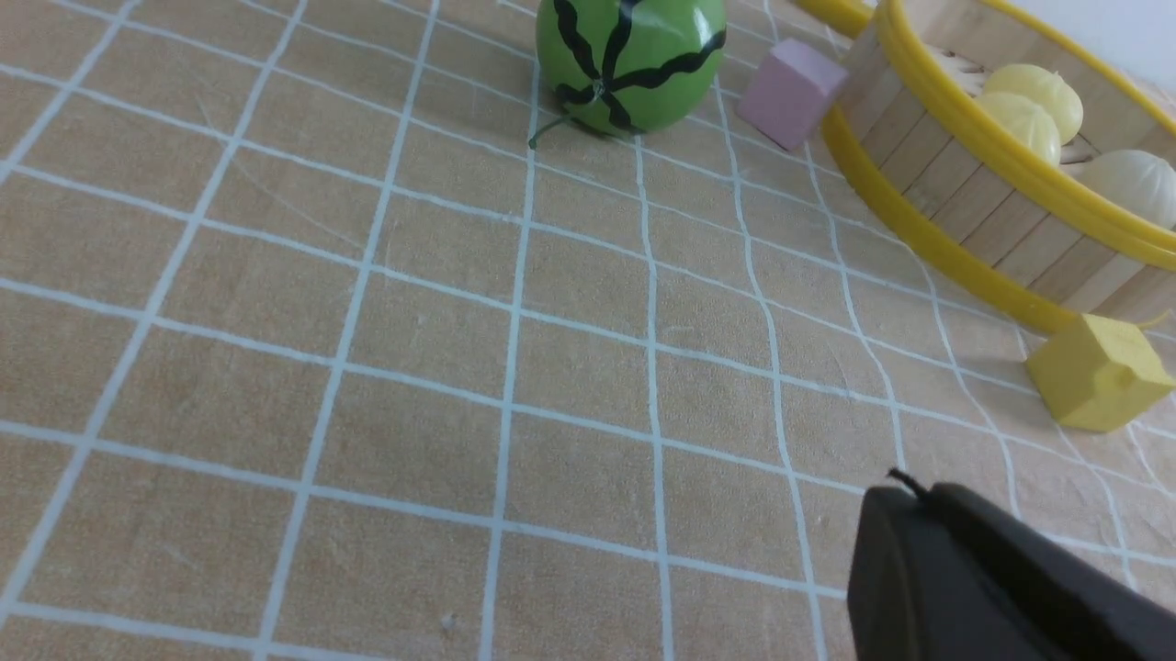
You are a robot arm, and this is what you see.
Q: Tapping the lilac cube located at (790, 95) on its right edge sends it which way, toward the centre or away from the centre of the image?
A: Toward the centre.
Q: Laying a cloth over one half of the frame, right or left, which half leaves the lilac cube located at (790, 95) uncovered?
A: Left.
